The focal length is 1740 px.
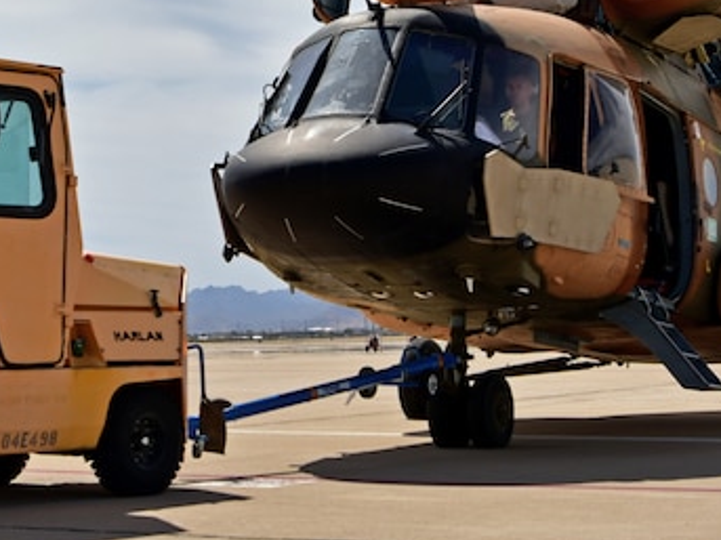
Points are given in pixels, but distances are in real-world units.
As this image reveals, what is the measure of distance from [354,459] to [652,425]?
189 inches

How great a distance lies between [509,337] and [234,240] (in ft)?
8.53

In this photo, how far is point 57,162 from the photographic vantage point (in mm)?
10110

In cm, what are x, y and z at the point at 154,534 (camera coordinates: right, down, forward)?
(-98, 126, 838)

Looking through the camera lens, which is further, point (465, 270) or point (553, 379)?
point (553, 379)

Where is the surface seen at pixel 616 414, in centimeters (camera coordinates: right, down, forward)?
(271, 153, 1842)

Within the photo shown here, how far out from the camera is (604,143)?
13143 mm

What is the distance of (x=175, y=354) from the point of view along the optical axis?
10.9 m

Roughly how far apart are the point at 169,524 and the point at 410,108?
4321 millimetres

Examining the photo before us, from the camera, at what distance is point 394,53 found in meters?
12.5

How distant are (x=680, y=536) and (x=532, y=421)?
9822 mm

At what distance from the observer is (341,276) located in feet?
40.6

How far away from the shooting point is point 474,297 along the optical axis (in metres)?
12.7

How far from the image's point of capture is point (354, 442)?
1463cm

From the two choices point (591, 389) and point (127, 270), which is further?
point (591, 389)

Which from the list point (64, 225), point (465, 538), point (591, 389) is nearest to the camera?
point (465, 538)

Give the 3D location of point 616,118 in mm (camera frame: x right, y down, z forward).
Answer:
(1985, -1170, 13372)

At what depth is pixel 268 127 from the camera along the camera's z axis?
12939mm

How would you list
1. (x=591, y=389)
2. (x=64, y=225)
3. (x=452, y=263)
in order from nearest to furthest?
(x=64, y=225), (x=452, y=263), (x=591, y=389)

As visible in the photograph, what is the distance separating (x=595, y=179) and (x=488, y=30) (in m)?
1.38

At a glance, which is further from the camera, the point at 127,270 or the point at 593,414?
the point at 593,414

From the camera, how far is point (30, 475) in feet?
40.0

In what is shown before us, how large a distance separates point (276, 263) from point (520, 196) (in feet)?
6.42
